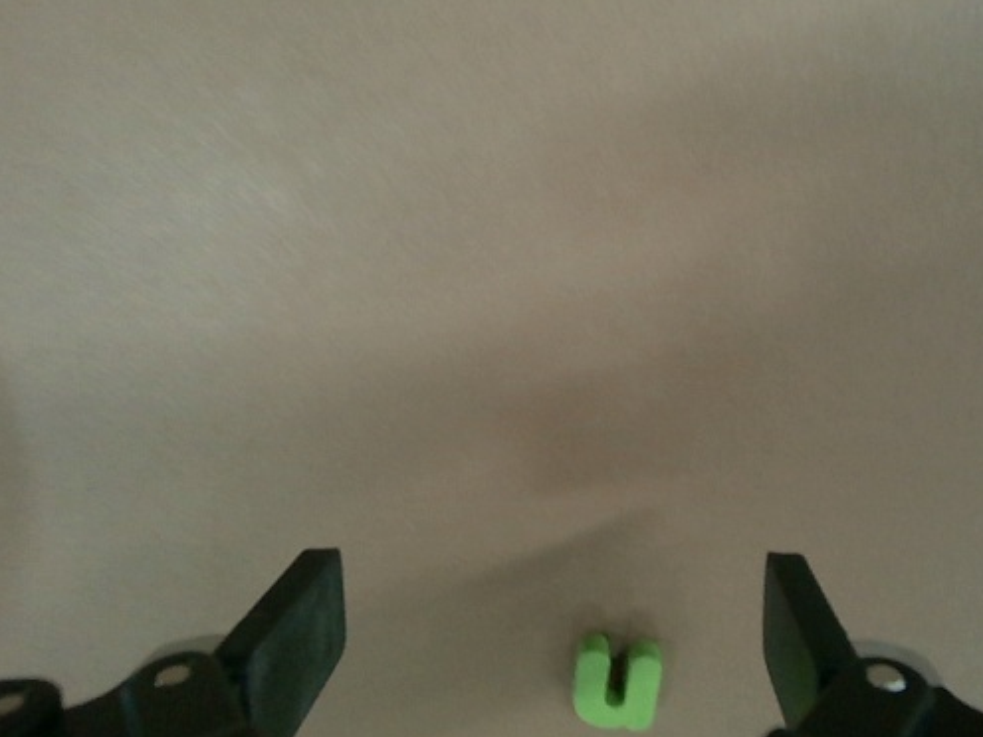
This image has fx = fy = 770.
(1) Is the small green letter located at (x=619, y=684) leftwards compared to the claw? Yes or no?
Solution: no
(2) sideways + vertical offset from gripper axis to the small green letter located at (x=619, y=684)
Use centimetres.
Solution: right 1.5 centimetres / down 4.8 centimetres
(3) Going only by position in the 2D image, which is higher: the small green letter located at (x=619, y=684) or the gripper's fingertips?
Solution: the gripper's fingertips
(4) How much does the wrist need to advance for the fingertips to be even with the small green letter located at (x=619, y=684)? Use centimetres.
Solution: around 4.8 centimetres
